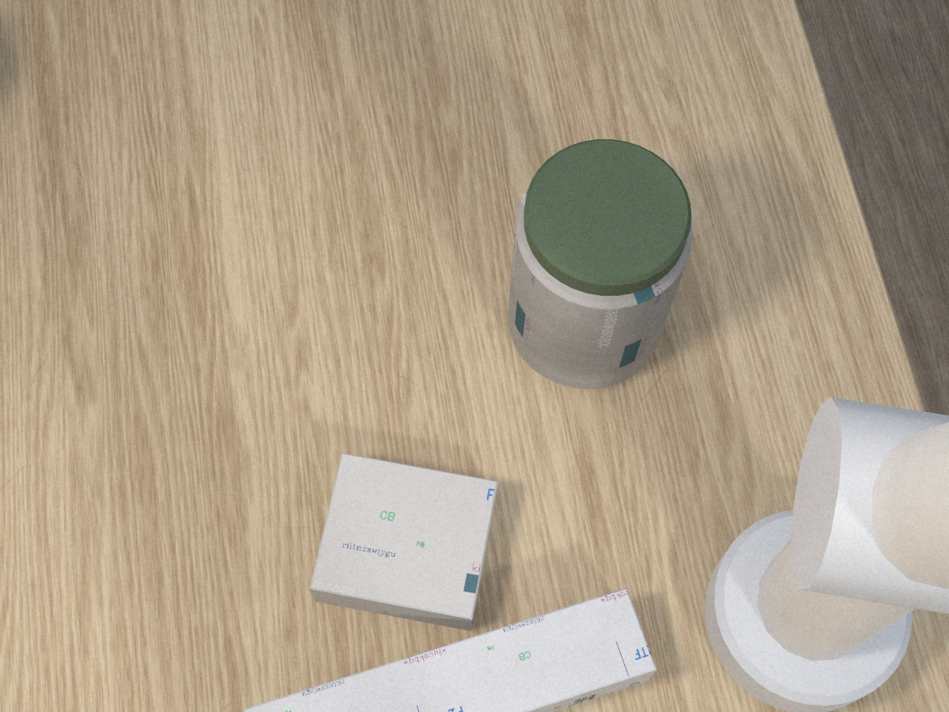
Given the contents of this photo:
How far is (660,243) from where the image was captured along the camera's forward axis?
618 millimetres

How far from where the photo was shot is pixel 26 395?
72.3cm

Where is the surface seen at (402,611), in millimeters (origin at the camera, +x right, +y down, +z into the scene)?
(-36, 127, 663)

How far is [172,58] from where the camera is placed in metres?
0.81

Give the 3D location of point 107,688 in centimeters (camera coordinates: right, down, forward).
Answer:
(-18.3, 16.6, 66.3)

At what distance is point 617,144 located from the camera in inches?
25.15

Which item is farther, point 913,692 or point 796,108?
point 796,108

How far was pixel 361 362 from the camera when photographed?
733 millimetres

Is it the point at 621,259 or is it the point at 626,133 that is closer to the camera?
the point at 621,259

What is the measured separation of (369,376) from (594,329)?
0.470ft

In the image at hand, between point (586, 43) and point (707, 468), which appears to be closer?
point (707, 468)

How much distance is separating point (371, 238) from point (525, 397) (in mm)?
130

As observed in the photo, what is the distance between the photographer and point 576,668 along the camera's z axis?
2.086 feet

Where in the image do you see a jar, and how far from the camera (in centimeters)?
(597, 262), 61.4 centimeters

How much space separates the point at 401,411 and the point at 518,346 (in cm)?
7.3

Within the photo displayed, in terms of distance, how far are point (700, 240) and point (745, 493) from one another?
151 millimetres

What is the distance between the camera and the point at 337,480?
2.215 feet

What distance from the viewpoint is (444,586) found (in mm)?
655
